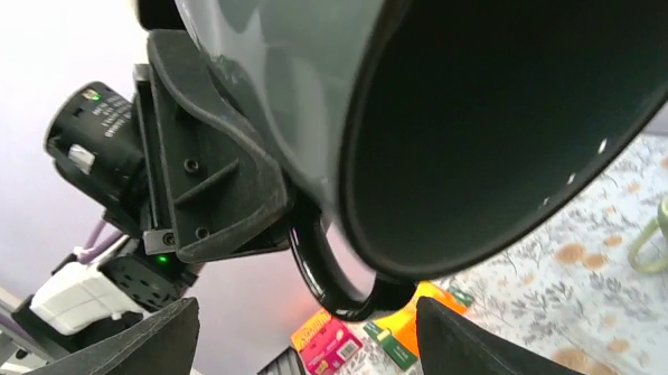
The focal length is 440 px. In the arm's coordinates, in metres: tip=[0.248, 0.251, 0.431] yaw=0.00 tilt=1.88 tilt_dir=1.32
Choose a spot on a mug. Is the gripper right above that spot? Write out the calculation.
Mug: pixel (435, 112)
Where the gripper would land: below the picture
Offset right in the picture ≈ 0.067 m
Offset up in the picture ≈ 0.000 m
Picture right, in the arm's axes = (cos(yaw), sin(yaw)) = (cos(0.00), sin(0.00)) = (1.000, 0.000)
Picture up, in the arm's axes = (-sin(yaw), cos(yaw)) = (0.000, 1.000)
Move = offset right × picture right + offset up × picture up = 0.067 × (1.000, 0.000) + 0.000 × (0.000, 1.000) = (0.067, 0.000) m
New position = tip + move = (0.248, 0.251) + (0.067, 0.000) = (0.315, 0.251) m
Distance to move = √(0.067² + 0.000²) = 0.067 m
Lined up (within 0.02 m)? 0.067 ≥ 0.02, so no
